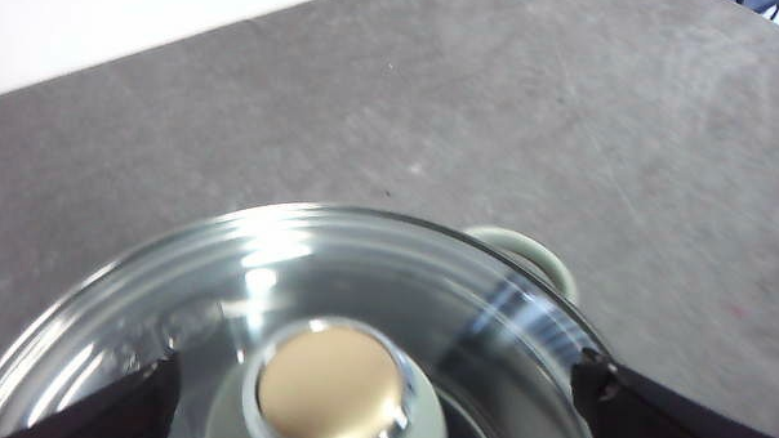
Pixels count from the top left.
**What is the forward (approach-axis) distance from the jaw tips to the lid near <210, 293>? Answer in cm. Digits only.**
11.2

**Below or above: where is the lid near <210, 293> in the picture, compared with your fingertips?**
above

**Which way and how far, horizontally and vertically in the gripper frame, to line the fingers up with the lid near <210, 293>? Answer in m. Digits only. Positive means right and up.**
[-0.072, -0.032]

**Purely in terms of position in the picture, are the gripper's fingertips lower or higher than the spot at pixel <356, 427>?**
higher

